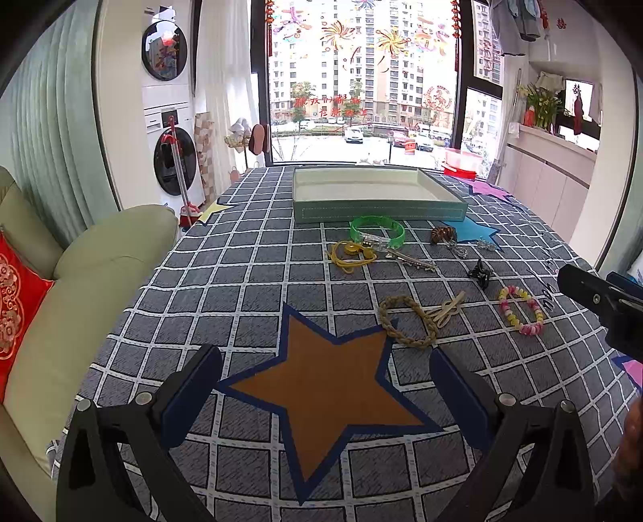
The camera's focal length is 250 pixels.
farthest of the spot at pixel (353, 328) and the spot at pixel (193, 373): The spot at pixel (353, 328).
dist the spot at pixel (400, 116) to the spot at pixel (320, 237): 211.4 cm.
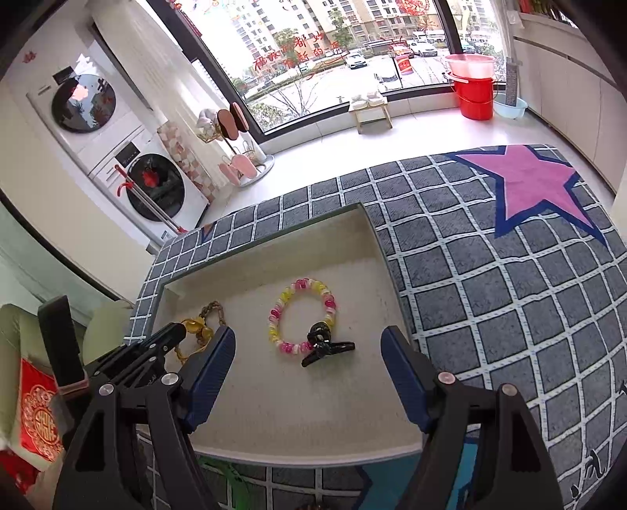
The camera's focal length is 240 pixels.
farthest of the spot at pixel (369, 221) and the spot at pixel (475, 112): The spot at pixel (475, 112).
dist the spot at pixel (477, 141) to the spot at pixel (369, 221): 139.5 cm.
